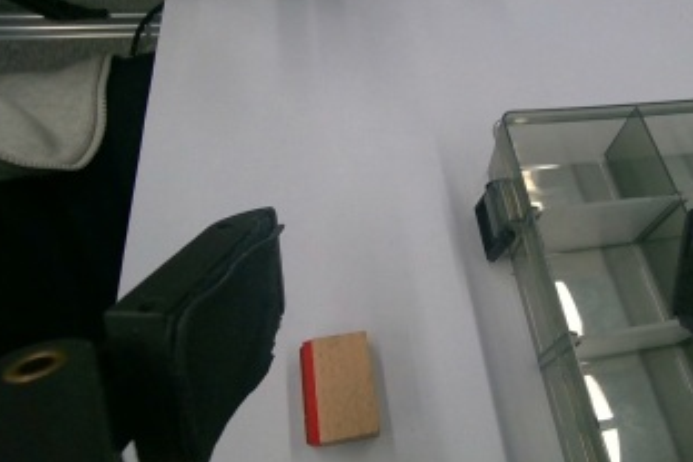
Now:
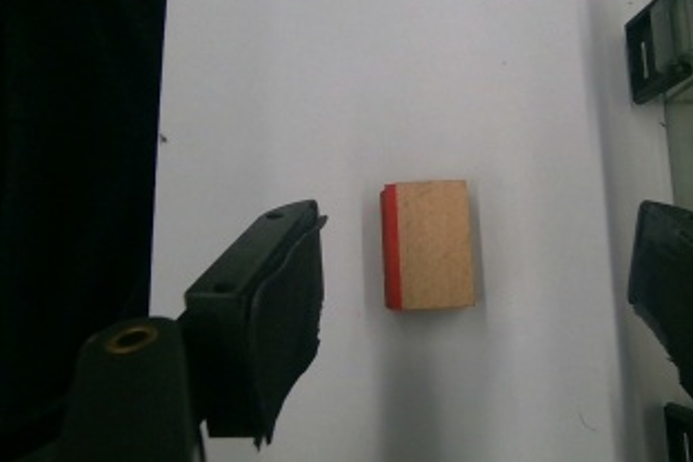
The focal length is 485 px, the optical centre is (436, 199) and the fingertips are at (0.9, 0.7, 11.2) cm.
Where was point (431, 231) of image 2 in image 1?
[341, 373]
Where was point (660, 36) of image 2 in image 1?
[492, 214]
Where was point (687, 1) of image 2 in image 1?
[501, 191]
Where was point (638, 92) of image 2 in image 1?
[489, 253]
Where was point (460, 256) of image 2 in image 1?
[365, 391]
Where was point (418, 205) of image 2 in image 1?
[330, 354]
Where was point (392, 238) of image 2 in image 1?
[310, 384]
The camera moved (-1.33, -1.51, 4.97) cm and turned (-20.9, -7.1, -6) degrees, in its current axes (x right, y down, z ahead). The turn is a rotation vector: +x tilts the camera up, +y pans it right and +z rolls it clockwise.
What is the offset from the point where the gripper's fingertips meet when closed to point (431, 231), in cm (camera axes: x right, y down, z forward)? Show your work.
In image 1: (341, 373)
Lens distortion: small
Corrected for the turn = (341, 373) rotated by (20.9, 7.1, 6) degrees = (399, 181)
Disparity in y = 181 - 231 = -50 px
Pixels from centre = 181 - 199 = -18 px
Depth = (focal length × move down - pixels from centre × move ahead) / disparity = (485 × (-1.51) - (-18) × 4.97) / (-50) = (-732.35 - (-89.46)) / (-50) = -642.89 / (-50) = 12.9 cm
Right of the camera = (x - centre x) × depth / focal length = (431 - 436) × 12.9 / 485 = -0.1 cm
Down from the camera = (y - centre y) × depth / focal length = (231 - 199) × 12.9 / 485 = 0.9 cm
From the fingertips = (right, down, depth) - fingertips = (-0.1, 0.9, 12.9) - (0.9, 0.7, 11.2) = (-1.0, 0.2, 1.7) cm
Would closing now pinch that exact spot? maybe
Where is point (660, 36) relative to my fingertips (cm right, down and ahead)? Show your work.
In image 1: (492, 214)
Lens distortion: small
Corrected for the turn = (492, 214) rotated by (20.9, 7.1, 6) degrees = (567, 39)
Disparity in x = 567 - 660 = -93 px
Pixels from centre = 567 - 436 = 131 px
Depth = (focal length × move right - pixels from centre × move ahead) / disparity = (485 × (-1.33) - 131 × 4.97) / (-93) = (-645.05 - 651.07) / (-93) = -1296.12 / (-93) = 13.9 cm
Right of the camera = (x - centre x) × depth / focal length = (660 - 436) × 13.9 / 485 = 6.4 cm
Down from the camera = (y - centre y) × depth / focal length = (36 - 199) × 13.9 / 485 = -4.7 cm
From the fingertips = (right, down, depth) - fingertips = (6.4, -4.7, 13.9) - (0.9, 0.7, 11.2) = (5.5, -5.4, 2.7) cm
Would closing now pinch that exact spot? no
